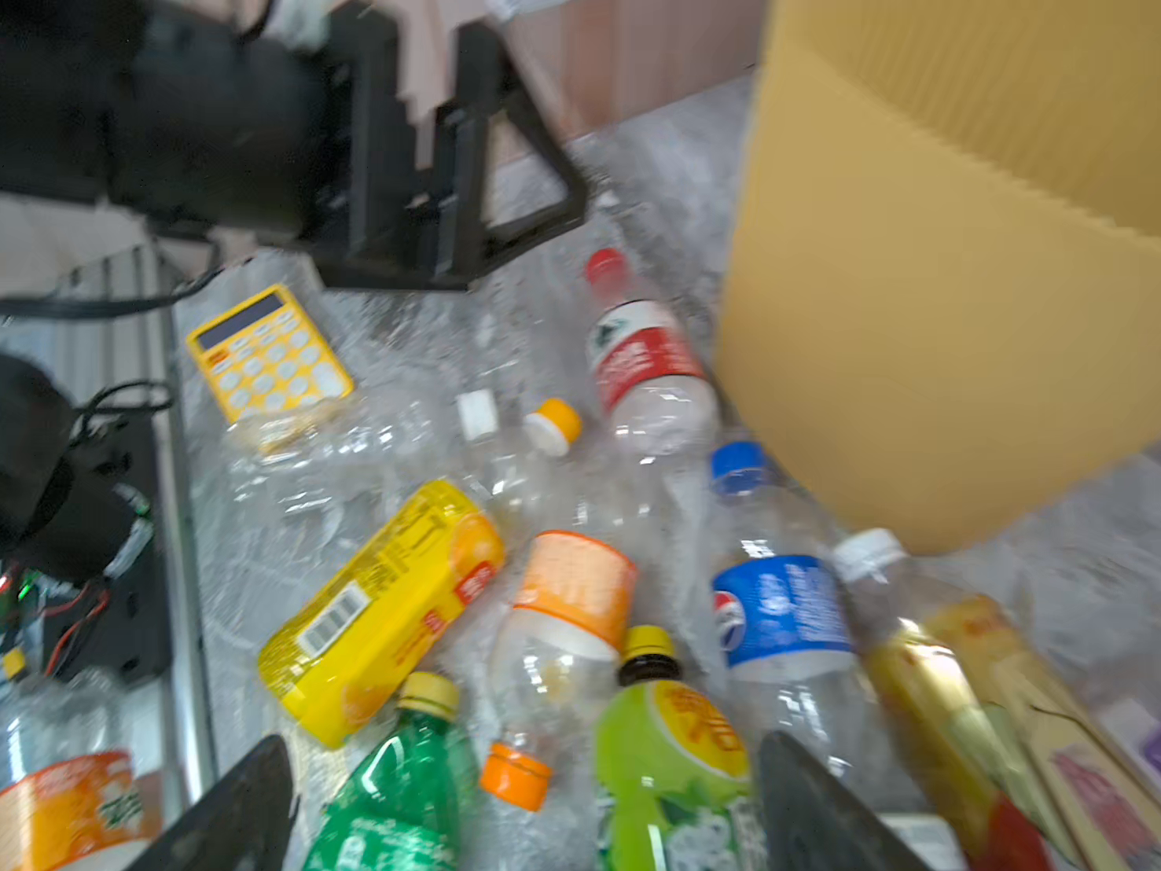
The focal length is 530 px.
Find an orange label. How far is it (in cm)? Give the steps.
Position in the image: (578, 581)
Edge pixels: (529, 563), (629, 604)
Apparent size = √((629 - 529)² + (604 - 563)²) = 108 px
True size ≈ 5.2 cm
Depth = focal length × true size / apparent size = 530 × 5.2 / 108 = 25.5 cm
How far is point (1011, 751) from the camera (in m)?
0.198
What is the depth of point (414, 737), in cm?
25.4
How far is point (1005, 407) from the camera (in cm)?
19.7
